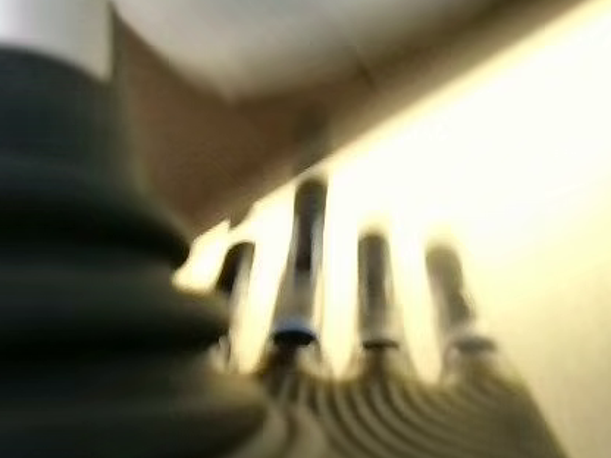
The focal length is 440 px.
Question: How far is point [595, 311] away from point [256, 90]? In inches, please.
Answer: Just about 10.5 in.

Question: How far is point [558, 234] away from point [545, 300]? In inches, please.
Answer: Just about 1.8 in.

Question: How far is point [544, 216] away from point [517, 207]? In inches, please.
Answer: Just about 0.7 in.

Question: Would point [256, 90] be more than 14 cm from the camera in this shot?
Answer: yep

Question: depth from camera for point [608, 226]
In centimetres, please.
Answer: Close to 29.0 cm.

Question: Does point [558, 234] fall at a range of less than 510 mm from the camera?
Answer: yep

